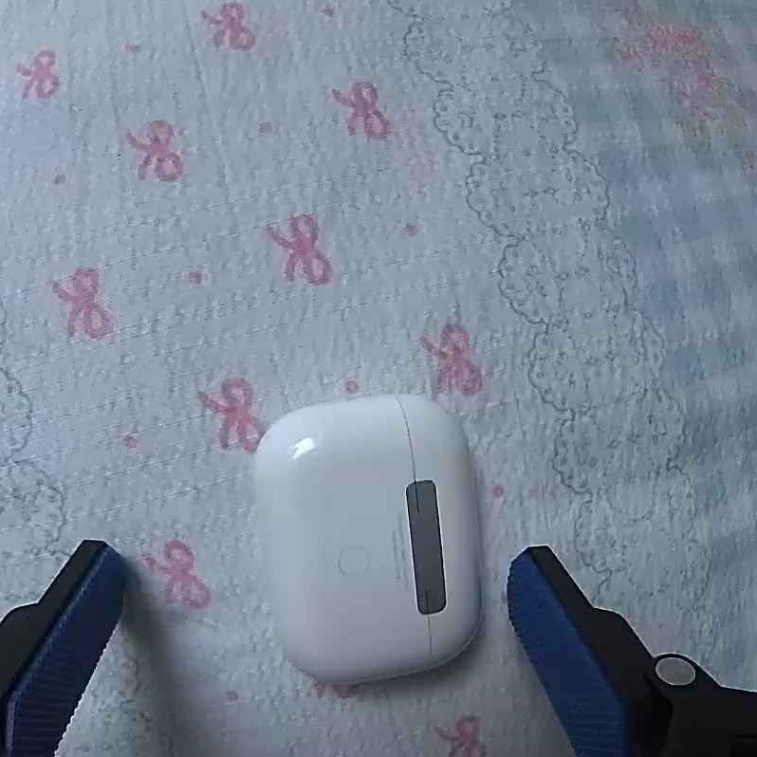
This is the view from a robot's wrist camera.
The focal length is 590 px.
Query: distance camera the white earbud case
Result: 4.3 inches
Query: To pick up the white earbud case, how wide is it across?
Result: 1.7 inches
